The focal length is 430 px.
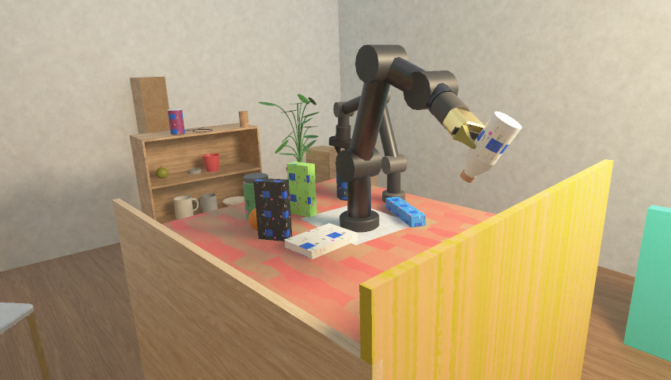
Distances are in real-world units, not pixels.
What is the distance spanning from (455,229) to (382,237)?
0.732 feet

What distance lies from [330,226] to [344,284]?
0.32m

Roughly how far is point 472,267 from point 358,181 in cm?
60.3

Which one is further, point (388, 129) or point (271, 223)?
point (388, 129)

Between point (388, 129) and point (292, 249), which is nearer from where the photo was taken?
point (292, 249)

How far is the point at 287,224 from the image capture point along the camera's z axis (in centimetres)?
120.3

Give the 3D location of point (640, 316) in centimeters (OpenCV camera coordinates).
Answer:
(151.2, 62.6, 211.4)

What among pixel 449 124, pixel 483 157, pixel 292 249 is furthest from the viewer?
pixel 292 249

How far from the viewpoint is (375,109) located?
3.712 feet

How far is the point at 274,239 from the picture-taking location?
3.999 feet

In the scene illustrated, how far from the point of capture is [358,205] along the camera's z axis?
1.26m

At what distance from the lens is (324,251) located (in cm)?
111.5

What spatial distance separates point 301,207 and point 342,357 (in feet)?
2.80

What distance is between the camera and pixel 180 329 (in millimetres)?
1065

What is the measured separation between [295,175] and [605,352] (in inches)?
74.04

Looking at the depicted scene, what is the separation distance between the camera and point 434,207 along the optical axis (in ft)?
4.80

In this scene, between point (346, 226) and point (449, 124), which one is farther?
point (346, 226)

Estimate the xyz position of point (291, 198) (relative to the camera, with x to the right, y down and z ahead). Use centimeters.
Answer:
(-14.6, 2.8, 142.1)

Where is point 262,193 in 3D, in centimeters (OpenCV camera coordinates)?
(-20.4, 1.0, 118.9)

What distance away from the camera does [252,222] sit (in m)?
1.27

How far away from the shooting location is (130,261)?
127.1cm

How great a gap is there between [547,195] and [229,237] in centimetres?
84.7

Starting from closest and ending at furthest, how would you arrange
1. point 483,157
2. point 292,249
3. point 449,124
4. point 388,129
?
point 483,157 → point 449,124 → point 292,249 → point 388,129
